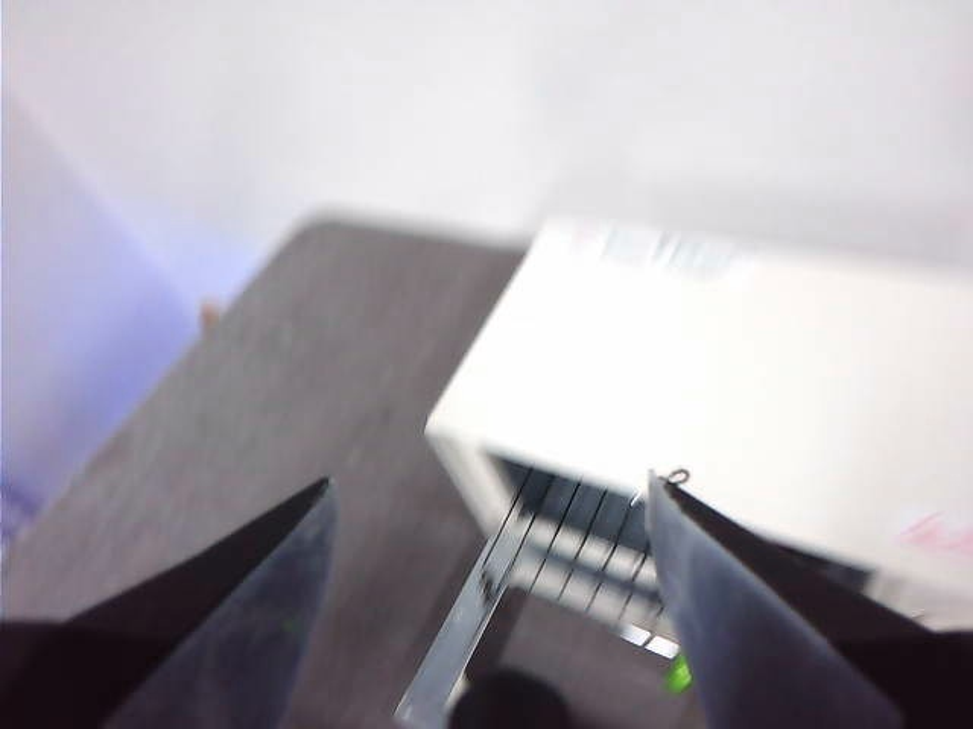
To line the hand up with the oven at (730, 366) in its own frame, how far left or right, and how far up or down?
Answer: right: 15.1 cm, down: 9.1 cm
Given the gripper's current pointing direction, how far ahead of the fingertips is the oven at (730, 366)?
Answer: 29.7 cm
